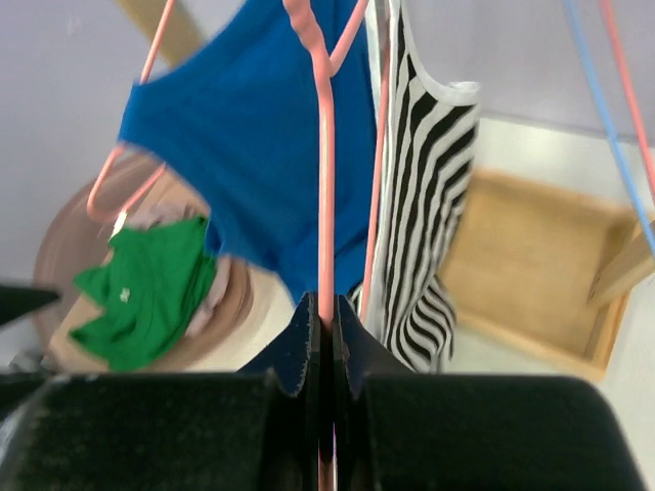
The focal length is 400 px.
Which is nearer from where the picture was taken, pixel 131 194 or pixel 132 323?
pixel 132 323

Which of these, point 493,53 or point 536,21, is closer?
point 536,21

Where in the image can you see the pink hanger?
(323, 174)

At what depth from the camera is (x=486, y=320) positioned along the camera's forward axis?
1.845 feet

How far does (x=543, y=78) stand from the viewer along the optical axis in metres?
0.591

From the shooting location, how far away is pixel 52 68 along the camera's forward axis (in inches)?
25.80

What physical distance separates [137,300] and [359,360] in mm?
633

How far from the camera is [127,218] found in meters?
0.777

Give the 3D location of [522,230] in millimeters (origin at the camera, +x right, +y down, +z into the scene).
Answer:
(289, -29, 604)

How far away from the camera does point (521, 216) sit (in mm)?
613

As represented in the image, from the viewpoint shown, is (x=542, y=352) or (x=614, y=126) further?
(x=614, y=126)

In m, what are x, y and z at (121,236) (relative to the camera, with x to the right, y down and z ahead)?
(-0.352, -0.022, 0.666)

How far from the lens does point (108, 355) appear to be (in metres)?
0.627

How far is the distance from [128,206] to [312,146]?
0.489m

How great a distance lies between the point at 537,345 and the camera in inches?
19.36

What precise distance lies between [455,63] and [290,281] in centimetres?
43.9

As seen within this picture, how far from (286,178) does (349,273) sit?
191 millimetres

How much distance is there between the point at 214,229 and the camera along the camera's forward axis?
0.455 metres
